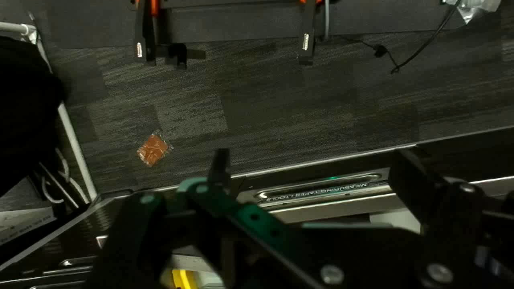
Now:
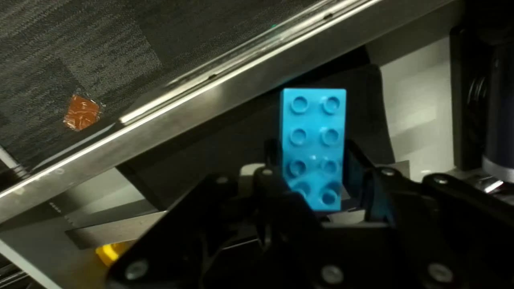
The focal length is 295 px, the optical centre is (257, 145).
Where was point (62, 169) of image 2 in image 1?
hidden
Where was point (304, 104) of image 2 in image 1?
hidden
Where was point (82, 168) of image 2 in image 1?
hidden
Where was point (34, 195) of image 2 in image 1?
hidden
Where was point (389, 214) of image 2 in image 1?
on the gripper
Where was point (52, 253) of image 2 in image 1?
hidden
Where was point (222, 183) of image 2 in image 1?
on the gripper
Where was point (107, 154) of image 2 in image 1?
hidden
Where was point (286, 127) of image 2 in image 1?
hidden
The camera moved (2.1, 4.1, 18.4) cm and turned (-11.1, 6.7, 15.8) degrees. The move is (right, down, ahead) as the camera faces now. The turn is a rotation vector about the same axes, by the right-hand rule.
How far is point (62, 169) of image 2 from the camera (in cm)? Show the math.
Match in image 1: hidden, so can't triangulate
Depth by eye ≈ 19.9 cm
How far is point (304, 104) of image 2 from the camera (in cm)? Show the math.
Match in image 1: hidden, so can't triangulate
Depth by eye ≈ 15.5 cm
